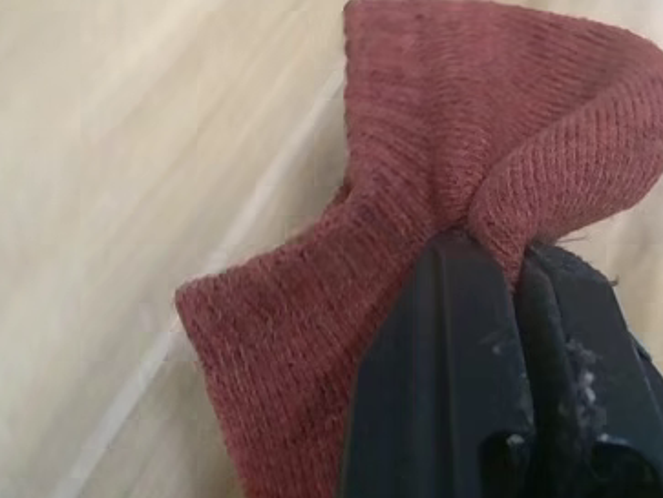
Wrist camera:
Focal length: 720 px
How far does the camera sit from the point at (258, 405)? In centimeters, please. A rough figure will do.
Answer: 9 cm
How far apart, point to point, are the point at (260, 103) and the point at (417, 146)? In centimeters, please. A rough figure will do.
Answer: 9 cm
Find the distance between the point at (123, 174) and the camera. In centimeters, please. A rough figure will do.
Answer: 17 cm
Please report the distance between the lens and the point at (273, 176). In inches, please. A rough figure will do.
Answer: 7 in
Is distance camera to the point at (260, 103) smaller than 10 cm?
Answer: no
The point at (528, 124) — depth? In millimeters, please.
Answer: 104 mm
